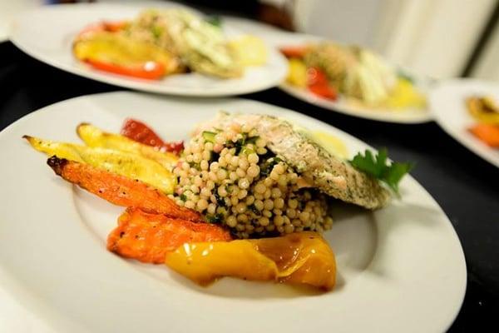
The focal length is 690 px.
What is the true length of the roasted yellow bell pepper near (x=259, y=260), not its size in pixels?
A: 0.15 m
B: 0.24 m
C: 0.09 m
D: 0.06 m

C

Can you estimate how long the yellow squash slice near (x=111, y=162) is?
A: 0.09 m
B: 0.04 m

A

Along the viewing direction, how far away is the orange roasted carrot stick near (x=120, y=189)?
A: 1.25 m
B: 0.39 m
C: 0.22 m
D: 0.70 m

B

